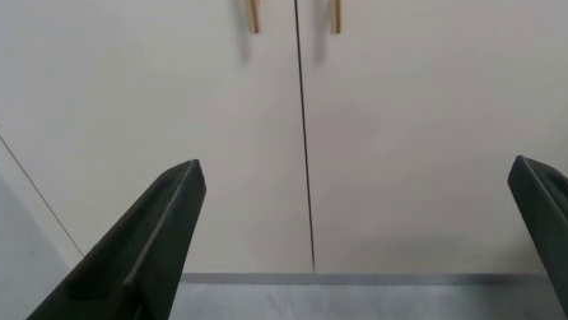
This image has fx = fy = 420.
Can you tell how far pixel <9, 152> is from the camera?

About 53.3 cm.

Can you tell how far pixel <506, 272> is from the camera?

About 63.5 cm.

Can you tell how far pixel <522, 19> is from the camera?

About 37.3 cm.

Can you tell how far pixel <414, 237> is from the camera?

About 59.5 cm.

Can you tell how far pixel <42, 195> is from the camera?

About 58.2 cm.

